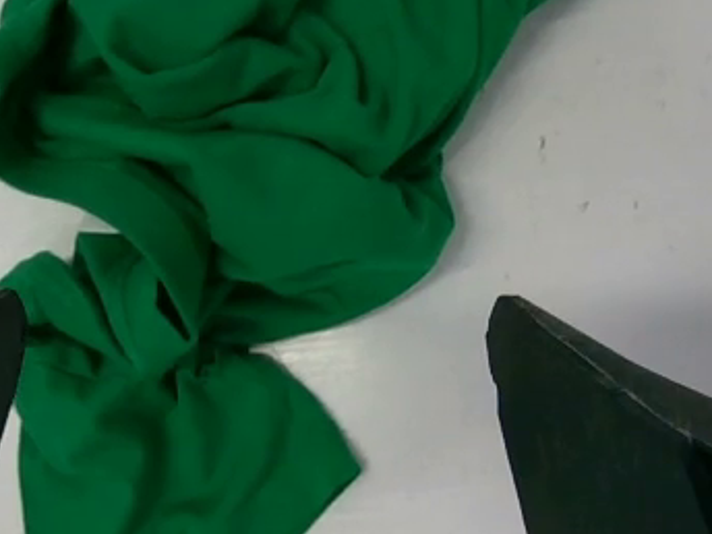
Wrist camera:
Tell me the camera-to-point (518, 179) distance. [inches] 13.5
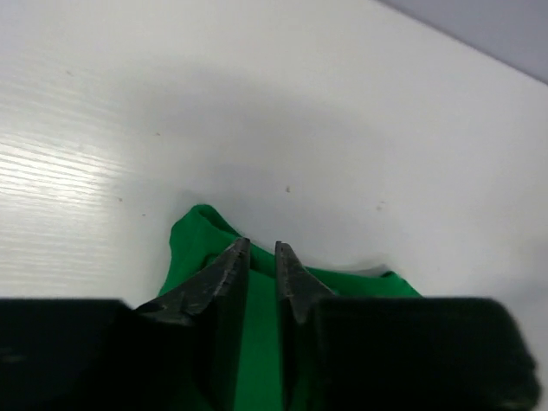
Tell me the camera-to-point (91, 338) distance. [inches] 1.3
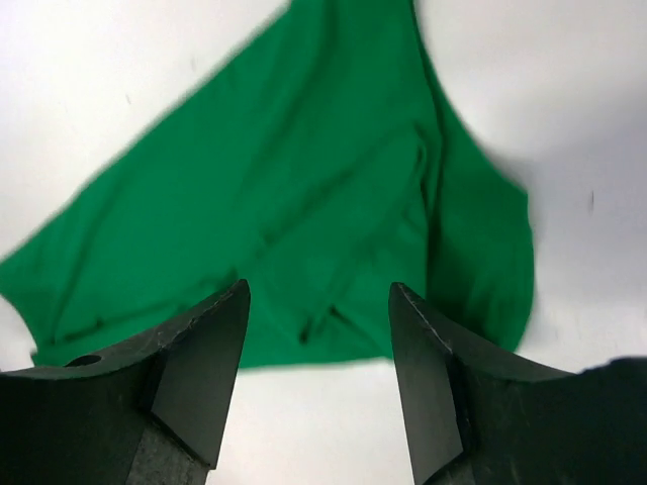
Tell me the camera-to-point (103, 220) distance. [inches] 15.0
